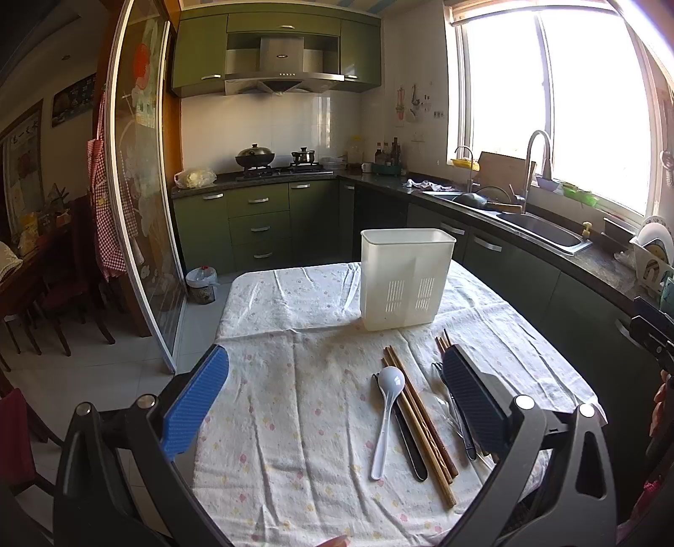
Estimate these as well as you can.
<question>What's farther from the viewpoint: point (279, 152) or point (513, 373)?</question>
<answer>Point (279, 152)</answer>
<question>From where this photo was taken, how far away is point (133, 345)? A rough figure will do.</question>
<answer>1.3 m</answer>
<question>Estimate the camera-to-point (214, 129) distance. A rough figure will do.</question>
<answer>1.8 m</answer>
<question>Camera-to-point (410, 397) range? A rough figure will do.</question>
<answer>0.3 m</answer>
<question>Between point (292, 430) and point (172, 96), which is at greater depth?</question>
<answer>Point (172, 96)</answer>
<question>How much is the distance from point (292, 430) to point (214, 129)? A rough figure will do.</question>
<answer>2.4 m</answer>
